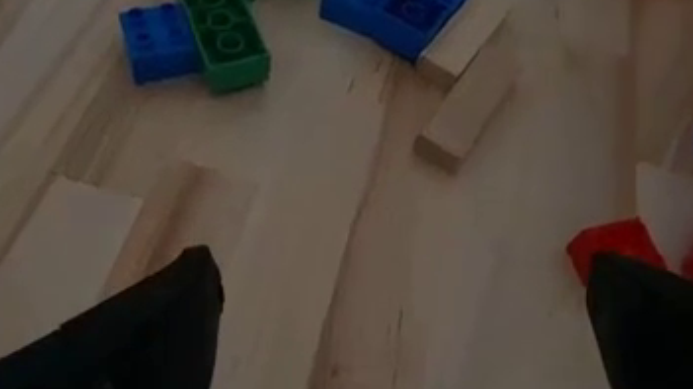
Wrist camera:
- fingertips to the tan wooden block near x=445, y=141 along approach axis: 0.205 m.
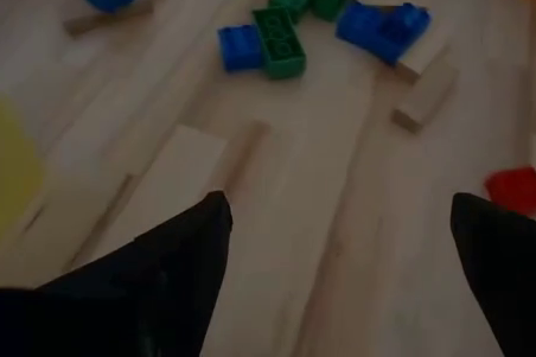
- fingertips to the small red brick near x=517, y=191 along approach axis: 0.153 m.
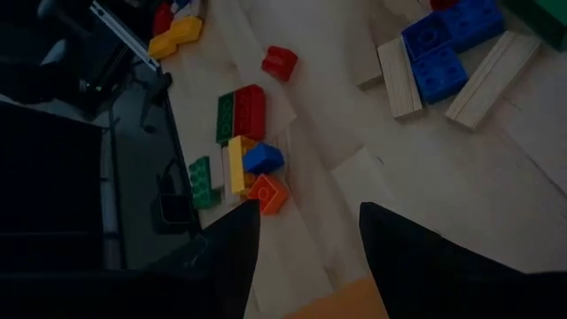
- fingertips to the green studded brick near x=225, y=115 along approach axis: 0.269 m.
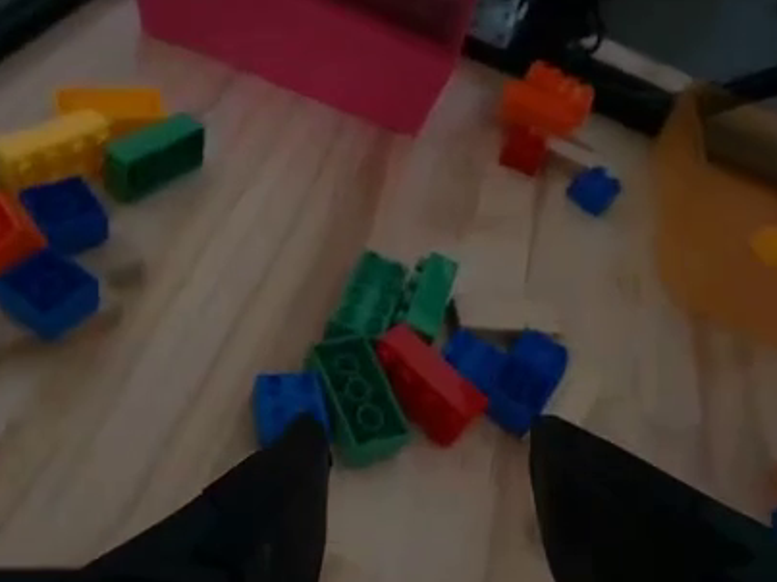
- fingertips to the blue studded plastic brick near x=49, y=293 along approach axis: 0.175 m.
